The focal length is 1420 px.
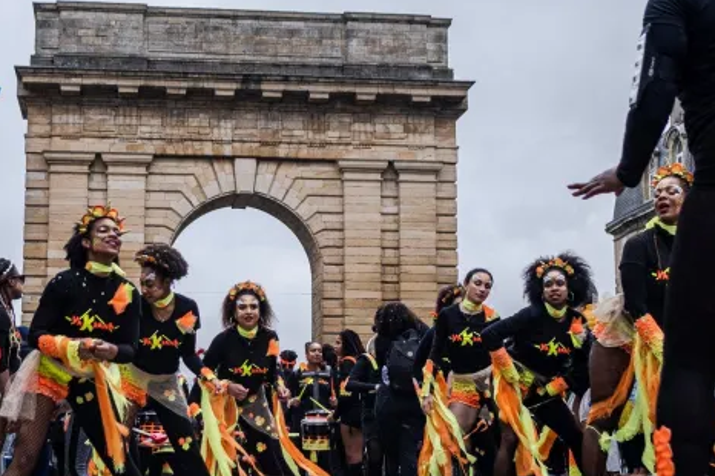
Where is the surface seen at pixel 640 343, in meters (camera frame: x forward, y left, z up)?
(8.47, -1.70, -0.63)

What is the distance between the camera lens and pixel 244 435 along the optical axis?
11276 millimetres

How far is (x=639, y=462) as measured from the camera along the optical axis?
13268 mm

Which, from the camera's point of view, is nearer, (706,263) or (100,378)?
(706,263)

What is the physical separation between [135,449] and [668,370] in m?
7.39

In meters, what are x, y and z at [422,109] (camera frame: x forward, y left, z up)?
(34.27, -1.58, 3.11)

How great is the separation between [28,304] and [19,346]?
72.4ft

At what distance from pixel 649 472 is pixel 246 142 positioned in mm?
22974

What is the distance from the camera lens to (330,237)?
33.6m

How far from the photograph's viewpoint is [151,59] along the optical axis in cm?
3346

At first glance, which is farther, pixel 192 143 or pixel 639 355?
pixel 192 143

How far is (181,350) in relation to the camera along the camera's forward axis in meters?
10.3

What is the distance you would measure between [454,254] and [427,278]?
965 millimetres

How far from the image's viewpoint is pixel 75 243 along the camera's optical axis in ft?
27.0

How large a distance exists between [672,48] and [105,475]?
686 cm

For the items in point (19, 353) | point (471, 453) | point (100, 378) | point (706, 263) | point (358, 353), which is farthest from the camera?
point (358, 353)

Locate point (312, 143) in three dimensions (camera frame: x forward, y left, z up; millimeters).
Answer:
(33912, 1081, 2259)

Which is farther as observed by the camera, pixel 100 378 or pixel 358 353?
pixel 358 353

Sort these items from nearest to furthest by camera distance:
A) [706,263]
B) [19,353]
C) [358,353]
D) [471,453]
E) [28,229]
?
[706,263] → [19,353] → [471,453] → [358,353] → [28,229]

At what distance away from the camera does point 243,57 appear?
3373 cm

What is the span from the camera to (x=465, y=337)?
11.4 meters

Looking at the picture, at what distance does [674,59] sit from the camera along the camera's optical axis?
4361 millimetres

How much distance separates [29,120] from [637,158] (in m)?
30.3
